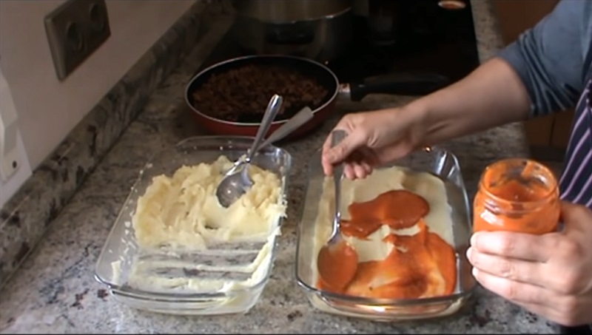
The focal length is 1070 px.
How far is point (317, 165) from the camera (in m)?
1.41
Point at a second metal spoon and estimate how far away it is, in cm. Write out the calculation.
Location: (240, 167)
Opposite edges: (223, 205), (280, 96)
Span in pixels = sqrt((280 - 223)^2 + (205 - 96)^2) = 123 px
Physical span ≈ 15.8 cm
Depth = focal length * physical span / span in pixels = 1070 * 15.8 / 123 = 137.4 cm
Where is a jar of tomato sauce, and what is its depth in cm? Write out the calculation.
Location: (516, 198)
Opposite edges: (473, 200), (559, 197)
Span in pixels = sqrt((559 - 473)^2 + (200 - 197)^2) = 86 px
Physical span ≈ 8.6 cm
Depth = focal length * physical span / span in pixels = 1070 * 8.6 / 86 = 107.0 cm
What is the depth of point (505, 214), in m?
1.07
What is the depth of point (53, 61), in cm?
137.0
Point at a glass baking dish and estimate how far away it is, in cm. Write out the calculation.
Location: (194, 260)
Opposite edges: (140, 308), (268, 146)
Span in pixels = sqrt((268 - 140)^2 + (308 - 146)^2) = 206 px
Physical span ≈ 24.1 cm
Depth = focal length * physical span / span in pixels = 1070 * 24.1 / 206 = 125.2 cm
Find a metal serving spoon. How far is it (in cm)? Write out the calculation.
Location: (336, 245)
Opposite edges: (337, 131), (337, 289)
Span in pixels = 289 - 131 = 158 px
Physical span ≈ 18.4 cm
Depth = focal length * physical span / span in pixels = 1070 * 18.4 / 158 = 124.6 cm
